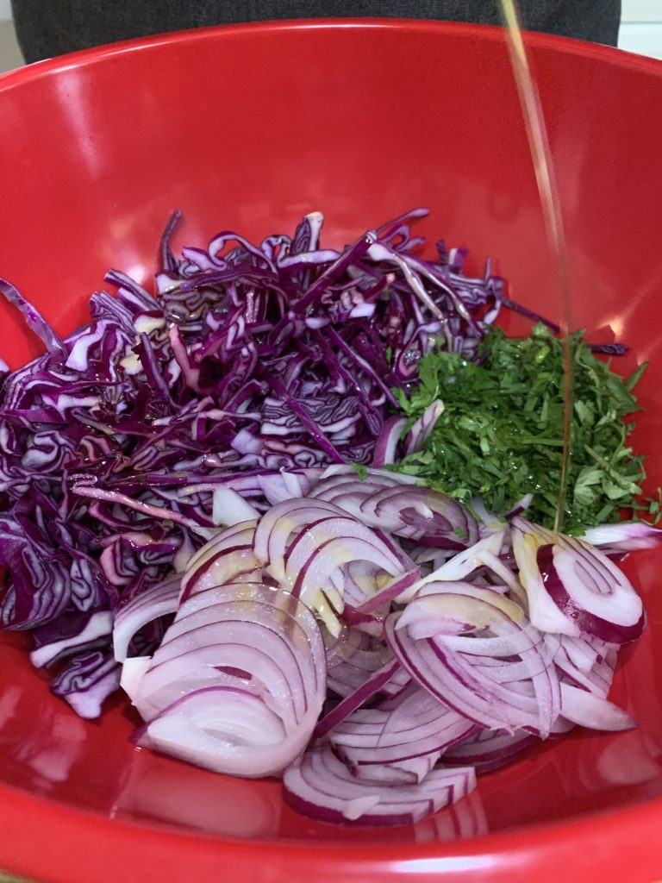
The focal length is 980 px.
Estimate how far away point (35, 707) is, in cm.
31.4
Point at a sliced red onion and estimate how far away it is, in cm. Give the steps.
Pixel: (235, 682)
Opposite edges: (179, 756), (296, 598)
Apparent size = √((296 - 179)² + (756 - 598)²) = 197 px
Actual size ≈ 6.1 cm
Depth = focal length · actual size / apparent size = 980 · 6.1 / 197 = 30.3 cm
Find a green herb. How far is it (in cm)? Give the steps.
Pixel: (528, 430)
Opposite edges: (399, 391), (661, 499)
Apparent size = √((661 - 399)² + (499 - 391)²) = 283 px
Actual size ≈ 11.2 cm
Depth = focal length · actual size / apparent size = 980 · 11.2 / 283 = 38.8 cm
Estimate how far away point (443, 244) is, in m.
0.45
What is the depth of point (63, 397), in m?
0.39
